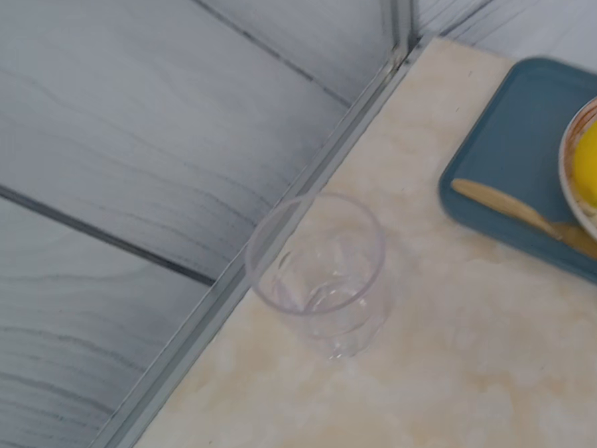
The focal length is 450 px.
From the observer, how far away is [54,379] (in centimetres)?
35.7

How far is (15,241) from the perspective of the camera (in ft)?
1.103

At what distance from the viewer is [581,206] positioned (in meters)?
0.311

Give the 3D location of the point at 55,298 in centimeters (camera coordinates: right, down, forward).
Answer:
(-15.7, 5.0, 35.4)

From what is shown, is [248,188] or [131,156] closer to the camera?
[131,156]

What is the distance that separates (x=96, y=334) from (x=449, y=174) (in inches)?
11.99

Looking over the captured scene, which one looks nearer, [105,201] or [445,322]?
[445,322]

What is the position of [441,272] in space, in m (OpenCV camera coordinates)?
(0.114, 0.036, 0.341)

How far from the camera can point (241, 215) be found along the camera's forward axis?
1.434 feet

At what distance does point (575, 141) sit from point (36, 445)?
0.460 meters

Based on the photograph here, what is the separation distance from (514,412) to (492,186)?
0.188 metres

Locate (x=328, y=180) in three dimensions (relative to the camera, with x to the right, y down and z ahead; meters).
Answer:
(0.031, -0.035, 0.419)

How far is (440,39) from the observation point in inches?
19.70

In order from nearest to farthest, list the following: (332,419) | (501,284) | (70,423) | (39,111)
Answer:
(332,419), (501,284), (39,111), (70,423)

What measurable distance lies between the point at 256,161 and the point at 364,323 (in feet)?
0.626

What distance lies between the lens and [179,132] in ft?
1.321

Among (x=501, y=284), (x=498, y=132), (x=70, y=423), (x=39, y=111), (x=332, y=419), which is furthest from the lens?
(x=498, y=132)

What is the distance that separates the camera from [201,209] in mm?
416

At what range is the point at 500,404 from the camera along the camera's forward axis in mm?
277

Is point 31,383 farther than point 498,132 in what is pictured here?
No

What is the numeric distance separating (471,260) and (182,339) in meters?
0.229

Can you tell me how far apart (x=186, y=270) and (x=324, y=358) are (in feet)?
0.482

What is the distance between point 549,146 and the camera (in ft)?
1.286
